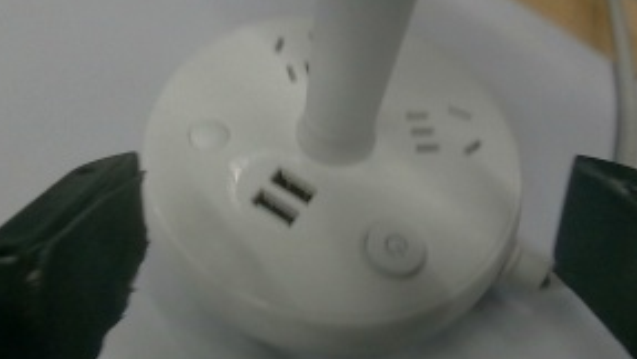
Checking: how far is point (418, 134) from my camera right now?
Maybe 15.2 cm.
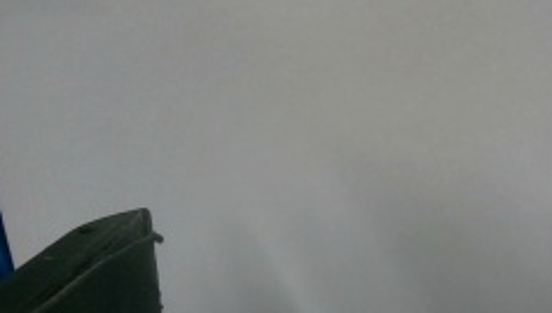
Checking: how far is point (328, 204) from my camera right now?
Maybe 16.2 cm.
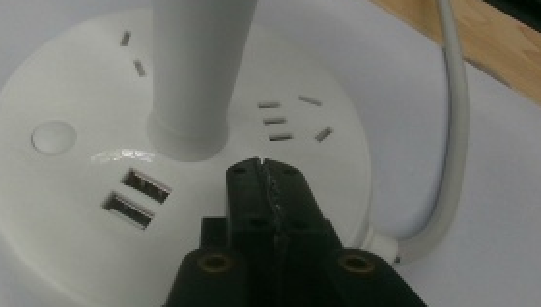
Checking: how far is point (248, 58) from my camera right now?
Maybe 14.8 cm.
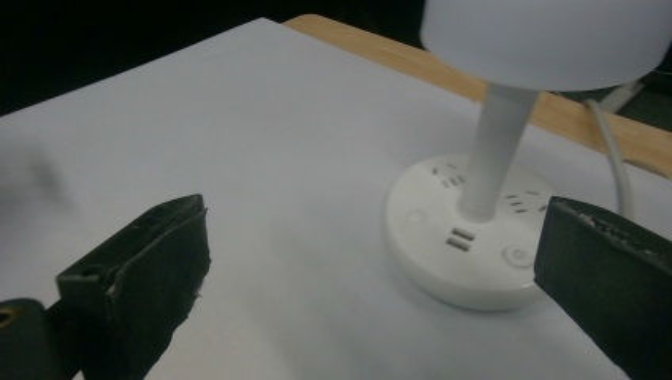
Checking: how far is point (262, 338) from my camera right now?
Maybe 20.9 cm.
